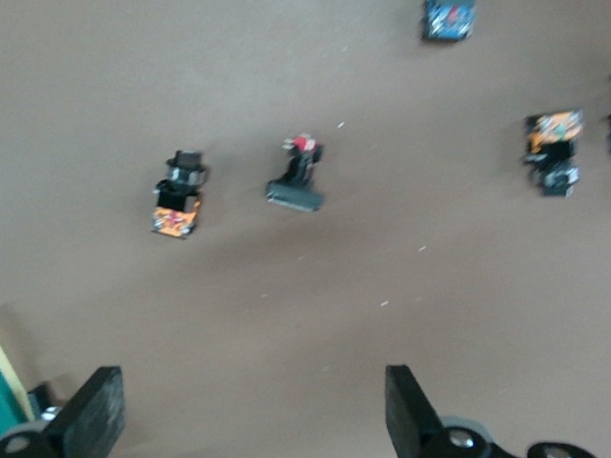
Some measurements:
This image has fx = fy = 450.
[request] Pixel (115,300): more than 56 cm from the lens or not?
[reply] no
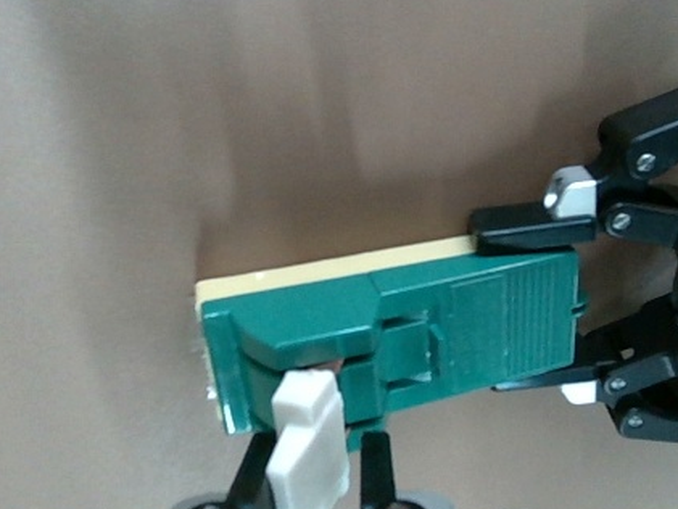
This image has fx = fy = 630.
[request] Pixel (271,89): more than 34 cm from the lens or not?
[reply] no
